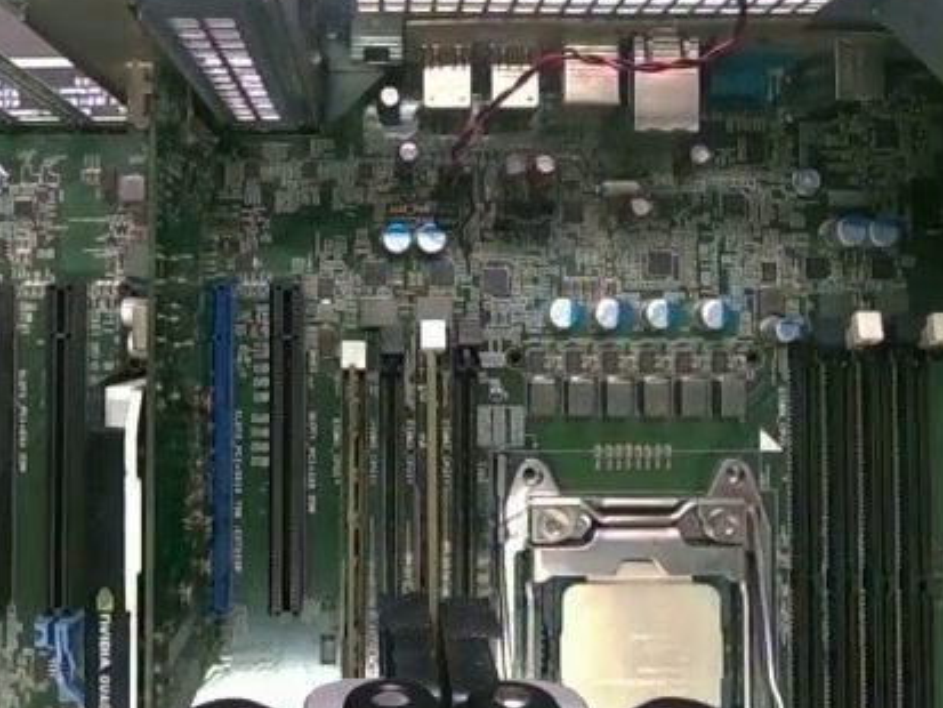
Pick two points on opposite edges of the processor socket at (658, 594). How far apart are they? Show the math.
Physical size: about 7.4 cm
Endpoints: (503, 594), (772, 594)
Apparent size = 772 - 503 = 269 px
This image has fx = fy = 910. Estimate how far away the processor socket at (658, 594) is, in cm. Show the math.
Distance = focal length * physical size / apparent size = 910 * 7.4 / 269 = 25.0 cm
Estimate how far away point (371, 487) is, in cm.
24.9
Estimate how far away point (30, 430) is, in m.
0.252
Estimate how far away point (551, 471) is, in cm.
25.1
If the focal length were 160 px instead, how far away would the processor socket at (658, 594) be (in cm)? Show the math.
Distance = focal length * physical size / apparent size = 160 * 7.4 / 269 = 4.4 cm
